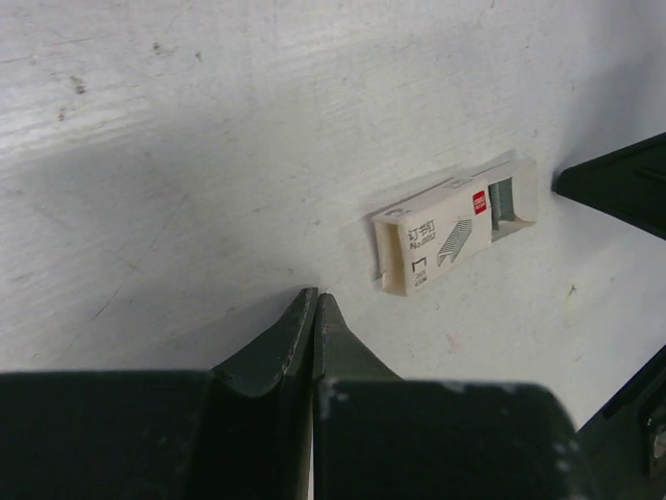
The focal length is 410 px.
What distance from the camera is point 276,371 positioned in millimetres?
78

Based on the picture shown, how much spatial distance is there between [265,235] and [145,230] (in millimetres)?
38

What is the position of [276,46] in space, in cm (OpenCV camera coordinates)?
(-1.8, -6.7, 13.1)

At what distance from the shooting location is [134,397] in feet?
0.105

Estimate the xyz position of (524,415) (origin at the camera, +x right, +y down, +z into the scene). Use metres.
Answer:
(0.015, 0.012, 0.031)

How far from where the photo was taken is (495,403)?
0.031m

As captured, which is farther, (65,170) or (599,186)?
(599,186)

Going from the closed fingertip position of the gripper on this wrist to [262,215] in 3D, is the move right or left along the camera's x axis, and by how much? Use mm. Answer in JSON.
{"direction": "left", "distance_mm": 18}

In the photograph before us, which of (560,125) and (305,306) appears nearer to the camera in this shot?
(305,306)

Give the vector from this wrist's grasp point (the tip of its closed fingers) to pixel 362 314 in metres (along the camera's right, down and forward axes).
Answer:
(0.018, 0.007, 0.017)

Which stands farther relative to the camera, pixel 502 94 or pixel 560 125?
pixel 560 125

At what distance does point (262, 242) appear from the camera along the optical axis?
14.0cm

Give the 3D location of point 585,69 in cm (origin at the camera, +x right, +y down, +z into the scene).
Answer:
(13.6, -9.9, 21.6)

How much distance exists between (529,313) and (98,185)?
21.4cm

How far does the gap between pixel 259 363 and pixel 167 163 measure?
71 mm

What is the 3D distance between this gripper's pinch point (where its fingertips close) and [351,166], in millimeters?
52

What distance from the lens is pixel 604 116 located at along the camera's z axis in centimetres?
23.2

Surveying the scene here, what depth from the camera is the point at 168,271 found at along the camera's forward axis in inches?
4.96

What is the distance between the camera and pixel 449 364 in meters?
0.198

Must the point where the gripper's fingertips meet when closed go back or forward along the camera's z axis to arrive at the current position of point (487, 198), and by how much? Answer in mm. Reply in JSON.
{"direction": "forward", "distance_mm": 19}

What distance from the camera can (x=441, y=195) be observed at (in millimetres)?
158

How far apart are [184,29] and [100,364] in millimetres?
101

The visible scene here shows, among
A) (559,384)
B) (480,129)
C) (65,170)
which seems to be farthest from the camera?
(559,384)

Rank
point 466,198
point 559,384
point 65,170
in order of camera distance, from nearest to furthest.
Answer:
1. point 65,170
2. point 466,198
3. point 559,384

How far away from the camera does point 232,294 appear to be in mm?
137

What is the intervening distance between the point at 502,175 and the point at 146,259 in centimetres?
15.3

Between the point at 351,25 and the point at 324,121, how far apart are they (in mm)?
35
